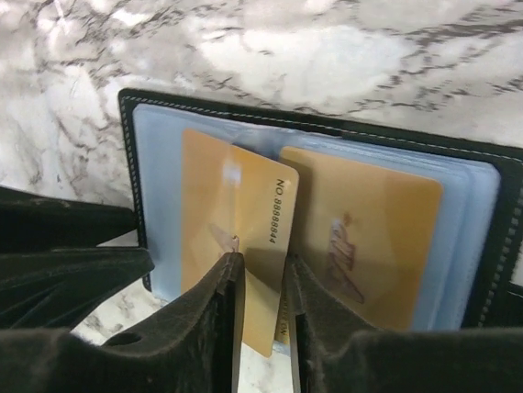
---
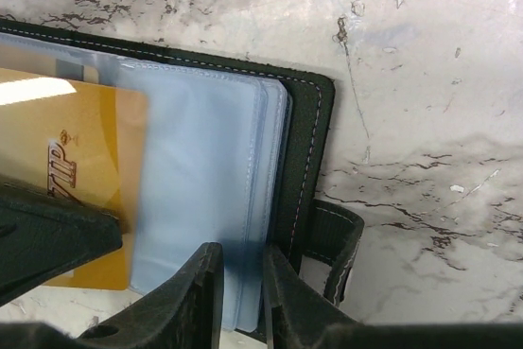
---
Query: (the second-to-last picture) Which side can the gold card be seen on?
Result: right
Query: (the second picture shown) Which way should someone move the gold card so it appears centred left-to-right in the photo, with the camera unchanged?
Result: right
